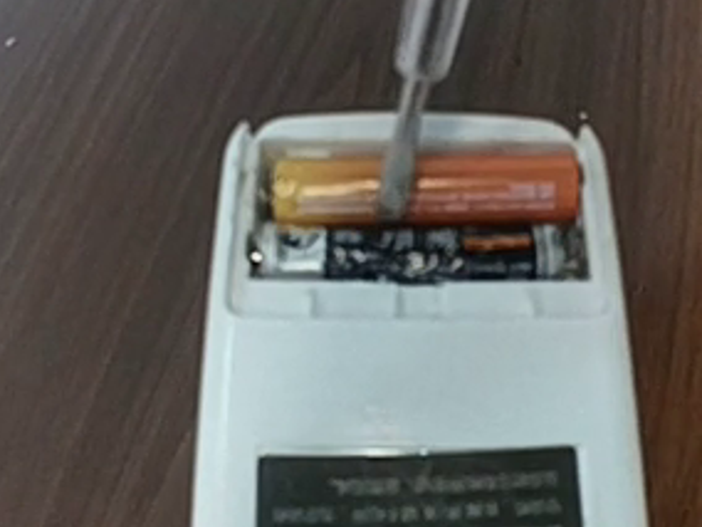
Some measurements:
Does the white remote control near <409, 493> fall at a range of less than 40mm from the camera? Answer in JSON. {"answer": false}
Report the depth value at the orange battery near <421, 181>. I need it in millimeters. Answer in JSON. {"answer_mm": 113}
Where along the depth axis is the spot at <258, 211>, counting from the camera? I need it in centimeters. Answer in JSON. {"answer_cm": 11.4}
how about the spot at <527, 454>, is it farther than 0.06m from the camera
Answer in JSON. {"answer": true}
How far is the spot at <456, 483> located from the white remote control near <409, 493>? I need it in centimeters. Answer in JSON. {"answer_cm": 0.5}
